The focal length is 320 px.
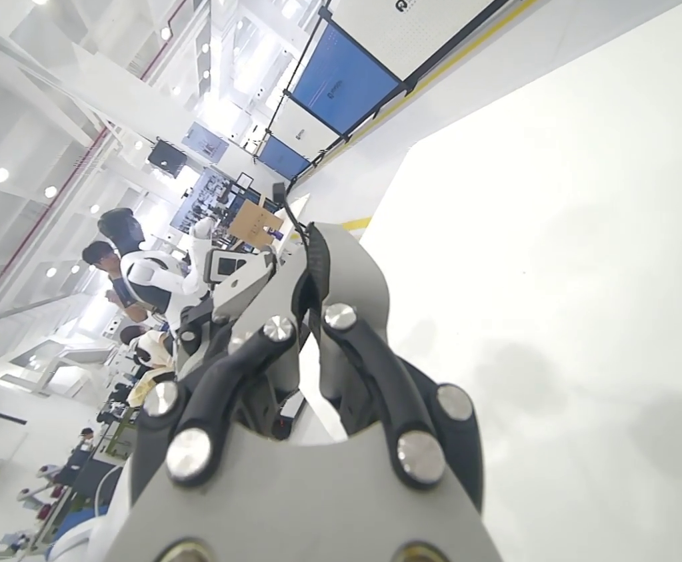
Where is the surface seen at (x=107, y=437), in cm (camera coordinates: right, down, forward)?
(-307.9, 205.0, 389.8)

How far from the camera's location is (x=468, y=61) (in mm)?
2038

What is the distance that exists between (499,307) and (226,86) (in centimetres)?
765.1

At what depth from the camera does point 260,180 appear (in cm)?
491.1

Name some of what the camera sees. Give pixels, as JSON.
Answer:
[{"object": "zip tie", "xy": [284, 197]}]

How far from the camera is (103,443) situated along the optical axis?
152.30 inches

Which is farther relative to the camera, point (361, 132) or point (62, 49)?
point (62, 49)

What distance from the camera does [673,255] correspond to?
0.231 metres

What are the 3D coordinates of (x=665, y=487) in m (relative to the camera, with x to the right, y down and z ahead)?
(0.178, 0.112, 0.193)

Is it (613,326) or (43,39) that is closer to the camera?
(613,326)

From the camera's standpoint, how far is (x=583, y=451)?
228 millimetres

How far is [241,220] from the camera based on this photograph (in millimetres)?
1638

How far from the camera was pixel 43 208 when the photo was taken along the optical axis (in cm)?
546.6

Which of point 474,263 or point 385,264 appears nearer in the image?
point 474,263

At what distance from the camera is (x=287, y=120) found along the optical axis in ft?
12.488

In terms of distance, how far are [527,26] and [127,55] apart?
6.967m

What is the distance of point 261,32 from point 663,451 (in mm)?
7855

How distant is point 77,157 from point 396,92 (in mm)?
6891
